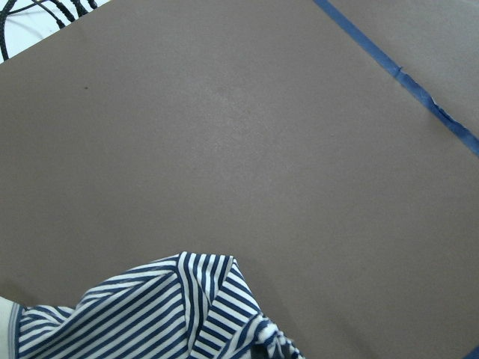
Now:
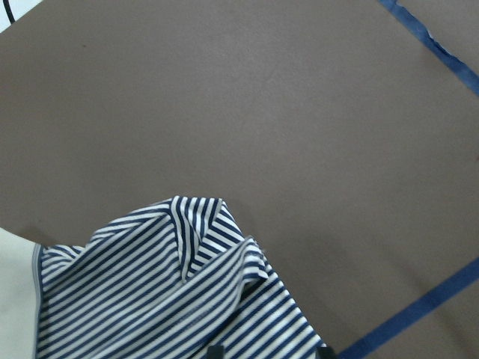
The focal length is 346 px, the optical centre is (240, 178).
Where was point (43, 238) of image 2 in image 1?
[22, 295]
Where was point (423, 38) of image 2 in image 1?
[428, 104]
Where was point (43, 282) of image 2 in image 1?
[21, 351]
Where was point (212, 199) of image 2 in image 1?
[222, 256]
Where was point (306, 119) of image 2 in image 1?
[319, 175]
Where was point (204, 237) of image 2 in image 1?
[214, 299]
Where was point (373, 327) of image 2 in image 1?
out of view
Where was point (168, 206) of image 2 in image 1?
[175, 263]
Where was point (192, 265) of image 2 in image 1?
[201, 332]
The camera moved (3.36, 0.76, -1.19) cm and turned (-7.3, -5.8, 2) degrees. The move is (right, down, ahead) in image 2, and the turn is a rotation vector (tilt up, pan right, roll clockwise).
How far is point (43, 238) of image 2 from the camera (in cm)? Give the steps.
In image 1: (22, 295)
Lens distortion: small
With the camera's turn undone = (22, 295) rotated by (7.3, 5.8, -2) degrees = (77, 249)
Shift in x = 77 - 43 = 34 px
Pixels from centre = 77 - 240 = -163 px
Depth = (focal length * move right - pixels from centre * move ahead) / shift = (346 * 3.36 - (-163) * (-1.19)) / 34 = (1162.56 - 193.97) / 34 = 968.59 / 34 = 28.5 cm
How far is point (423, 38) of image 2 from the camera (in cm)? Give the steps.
In image 1: (428, 104)
Lens distortion: small
With the camera's turn undone = (428, 104) rotated by (7.3, 5.8, -2) degrees = (481, 42)
Shift in x = 481 - 423 = 58 px
Pixels from centre = 481 - 240 = 241 px
Depth = (focal length * move right - pixels from centre * move ahead) / shift = (346 * 3.36 - 241 * (-1.19)) / 58 = (1162.56 - (-286.79)) / 58 = 1449.35 / 58 = 25.0 cm
